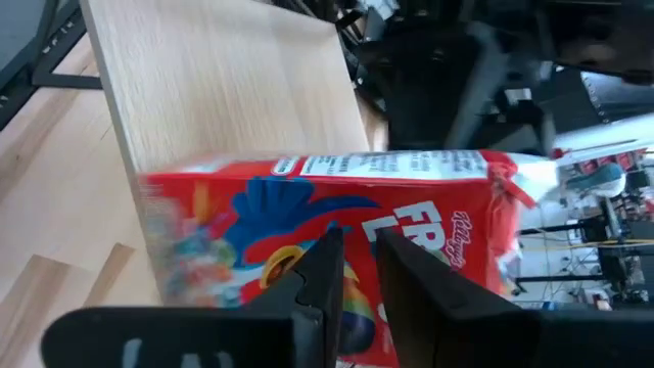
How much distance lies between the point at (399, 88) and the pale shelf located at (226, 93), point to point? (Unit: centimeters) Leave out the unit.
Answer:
10.2
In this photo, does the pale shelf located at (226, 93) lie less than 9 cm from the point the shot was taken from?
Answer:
No.
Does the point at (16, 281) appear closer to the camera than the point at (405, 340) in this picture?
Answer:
No.
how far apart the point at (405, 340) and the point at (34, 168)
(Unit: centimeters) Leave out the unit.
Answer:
28.2
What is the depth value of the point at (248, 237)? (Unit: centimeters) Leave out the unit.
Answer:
12.1
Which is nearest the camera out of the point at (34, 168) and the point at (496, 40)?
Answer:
point at (496, 40)
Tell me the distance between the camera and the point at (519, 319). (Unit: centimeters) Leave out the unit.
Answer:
3.9
